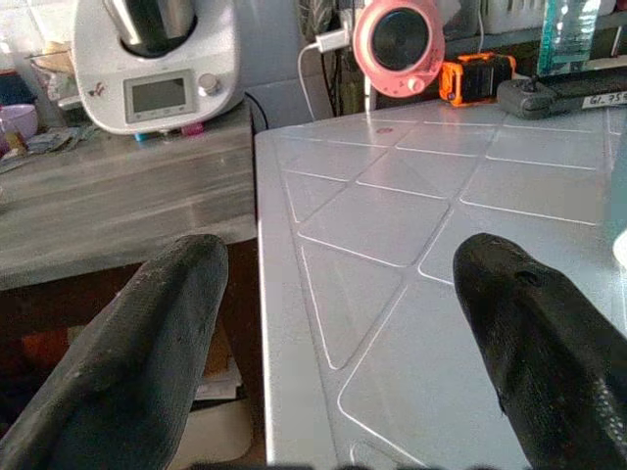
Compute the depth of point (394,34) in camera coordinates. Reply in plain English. Its depth is about 58.9 centimeters.
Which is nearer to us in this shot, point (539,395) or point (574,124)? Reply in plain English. Point (539,395) is closer.
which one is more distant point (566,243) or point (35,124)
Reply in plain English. Point (35,124), it's more distant.
